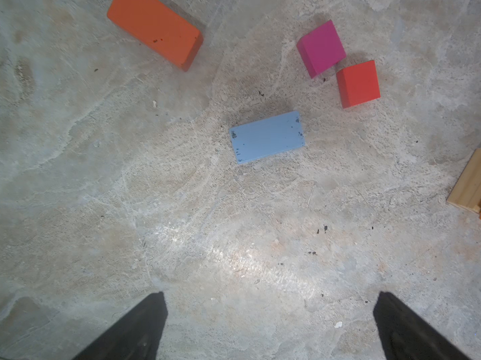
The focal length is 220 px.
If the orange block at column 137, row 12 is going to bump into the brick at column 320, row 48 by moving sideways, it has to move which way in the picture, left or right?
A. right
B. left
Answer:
A
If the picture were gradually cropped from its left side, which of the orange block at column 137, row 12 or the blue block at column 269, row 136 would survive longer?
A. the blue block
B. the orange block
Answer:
A
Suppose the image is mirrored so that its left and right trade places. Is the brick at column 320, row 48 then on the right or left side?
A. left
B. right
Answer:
A
